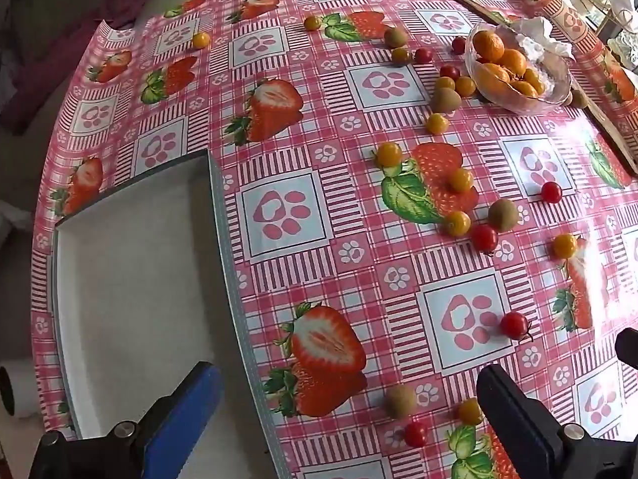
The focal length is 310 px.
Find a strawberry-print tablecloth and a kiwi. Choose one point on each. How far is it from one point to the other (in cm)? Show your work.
Strawberry-print tablecloth: pixel (354, 195), depth: about 25.3 cm
Kiwi: pixel (400, 400), depth: about 20.4 cm
Difference across the image: about 16.0 cm
Depth difference = 25.3 - 20.4 = 4.9 cm
Distance = sqrt(difference across the image^2 + depth difference^2) = sqrt(16.0^2 + 4.9^2) = 16.7 cm
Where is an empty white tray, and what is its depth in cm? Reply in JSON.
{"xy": [145, 295], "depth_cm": 23.9}
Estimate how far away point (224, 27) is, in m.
0.310
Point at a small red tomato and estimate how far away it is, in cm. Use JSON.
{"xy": [415, 433], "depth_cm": 20.4}
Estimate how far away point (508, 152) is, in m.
0.257
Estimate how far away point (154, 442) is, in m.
0.061
